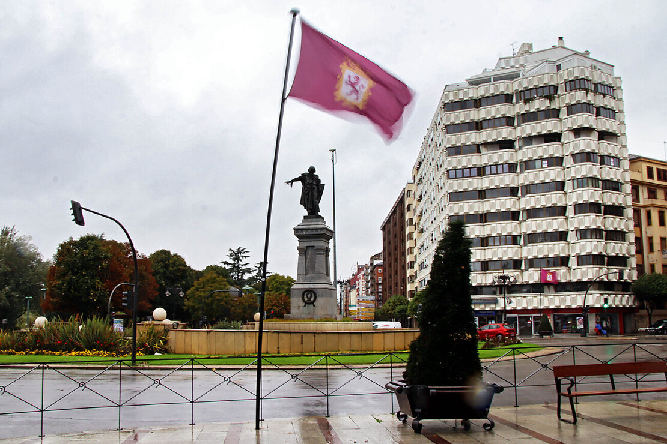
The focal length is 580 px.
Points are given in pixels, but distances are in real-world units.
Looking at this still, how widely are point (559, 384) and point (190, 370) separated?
1460 centimetres

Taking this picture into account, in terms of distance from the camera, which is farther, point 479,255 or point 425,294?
point 479,255

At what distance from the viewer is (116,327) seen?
28922 mm

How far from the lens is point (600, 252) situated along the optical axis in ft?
200

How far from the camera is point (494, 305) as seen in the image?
65125 mm

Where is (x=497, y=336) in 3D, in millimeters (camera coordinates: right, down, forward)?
(9569, 6700, 33656)

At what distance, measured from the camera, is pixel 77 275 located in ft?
193

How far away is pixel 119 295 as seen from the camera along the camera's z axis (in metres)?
63.4

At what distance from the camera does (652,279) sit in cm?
6091

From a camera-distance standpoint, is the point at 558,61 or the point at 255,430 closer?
the point at 255,430

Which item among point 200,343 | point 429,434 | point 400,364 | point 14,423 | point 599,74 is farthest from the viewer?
point 599,74

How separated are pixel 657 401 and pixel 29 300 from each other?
74297 mm

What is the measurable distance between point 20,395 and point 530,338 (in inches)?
1782

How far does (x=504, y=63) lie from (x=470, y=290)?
71.6m

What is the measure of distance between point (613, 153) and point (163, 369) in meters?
57.9

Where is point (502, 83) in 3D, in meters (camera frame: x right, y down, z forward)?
(19.56, -16.14, 67.06)

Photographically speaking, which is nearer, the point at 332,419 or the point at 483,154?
the point at 332,419

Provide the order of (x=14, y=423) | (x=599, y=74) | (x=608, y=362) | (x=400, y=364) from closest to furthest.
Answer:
(x=14, y=423) < (x=608, y=362) < (x=400, y=364) < (x=599, y=74)

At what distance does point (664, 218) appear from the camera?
233ft

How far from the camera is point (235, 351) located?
1001 inches

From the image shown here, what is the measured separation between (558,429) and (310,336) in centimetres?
1673

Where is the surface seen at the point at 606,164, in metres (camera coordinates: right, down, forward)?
(29.91, -6.35, 63.31)

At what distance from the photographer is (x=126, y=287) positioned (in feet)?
209
